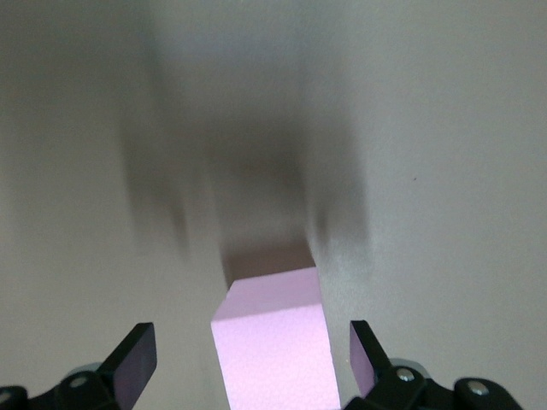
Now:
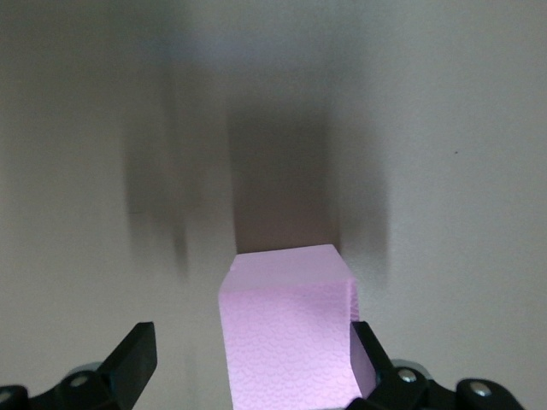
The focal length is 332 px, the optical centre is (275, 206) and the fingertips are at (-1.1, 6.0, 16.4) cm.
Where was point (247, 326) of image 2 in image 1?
[236, 348]
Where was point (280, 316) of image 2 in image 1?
[262, 338]
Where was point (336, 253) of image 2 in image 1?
[313, 277]
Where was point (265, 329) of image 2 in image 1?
[251, 349]
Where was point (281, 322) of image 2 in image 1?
[264, 343]
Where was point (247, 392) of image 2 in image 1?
[242, 401]
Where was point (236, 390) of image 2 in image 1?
[232, 400]
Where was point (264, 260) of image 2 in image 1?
[253, 286]
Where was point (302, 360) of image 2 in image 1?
[284, 373]
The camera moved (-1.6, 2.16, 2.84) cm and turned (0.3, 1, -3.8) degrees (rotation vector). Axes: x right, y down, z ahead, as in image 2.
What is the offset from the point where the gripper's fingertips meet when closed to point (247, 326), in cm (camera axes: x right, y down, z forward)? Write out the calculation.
Match in image 1: (236, 348)
Lens distortion: small
With the camera's turn undone = (236, 348) rotated by (-0.3, -1, 3.8) degrees = (221, 347)
Shift in x = 221 − 247 = -26 px
Pixels from centre = 221 − 275 = -54 px
Depth = (focal length × move right − pixels from centre × move ahead) ÷ shift = (332 × (-1.6) − (-54) × 2.84) ÷ (-26) = (-531.2 − (-153.36)) ÷ (-26) = -377.84 ÷ (-26) = 14.5 cm
Right of the camera = (x − centre x) × depth ÷ focal length = (247 − 275) × 14.5 ÷ 332 = -1.2 cm
Down from the camera = (y − centre y) × depth ÷ focal length = (326 − 206) × 14.5 ÷ 332 = 5.2 cm
From the fingertips = (right, down, depth) − fingertips = (-1.2, 5.2, 14.5) − (-1.1, 6.0, 16.4) = (-0.1, -0.8, -1.9) cm
Between the fingers? yes
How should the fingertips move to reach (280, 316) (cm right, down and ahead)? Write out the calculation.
Match in image 1: (262, 338)
Lens distortion: small
With the camera's turn undone = (262, 338) rotated by (-0.3, -1, 3.8) degrees = (247, 339)
Shift in x = 247 − 280 = -33 px
Pixels from centre = 247 − 275 = -28 px
Depth = (focal length × move right − pixels from centre × move ahead) ÷ shift = (332 × (-1.6) − (-28) × 2.84) ÷ (-33) = (-531.2 − (-79.52)) ÷ (-33) = -451.68 ÷ (-33) = 13.7 cm
Right of the camera = (x − centre x) × depth ÷ focal length = (280 − 275) × 13.7 ÷ 332 = 0.2 cm
Down from the camera = (y − centre y) × depth ÷ focal length = (316 − 206) × 13.7 ÷ 332 = 4.5 cm
From the fingertips = (right, down, depth) − fingertips = (0.2, 4.5, 13.7) − (-1.1, 6.0, 16.4) = (1.3, -1.5, -2.7) cm
Between the fingers? maybe
